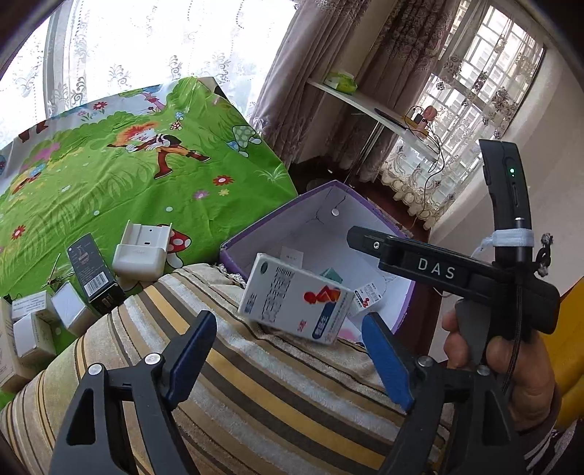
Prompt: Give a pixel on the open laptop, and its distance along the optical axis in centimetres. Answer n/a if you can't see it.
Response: n/a

Prompt: Point to a green sheet, then give the depth in centimetres. Answer n/a if you can't see it.
Response: (127,182), 29 centimeters

